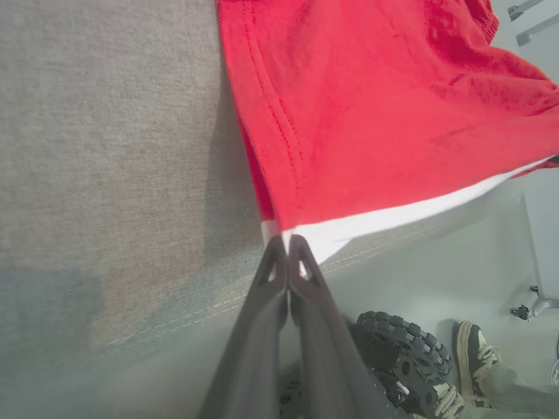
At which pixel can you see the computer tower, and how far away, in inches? No computer tower in view, so I can't say.
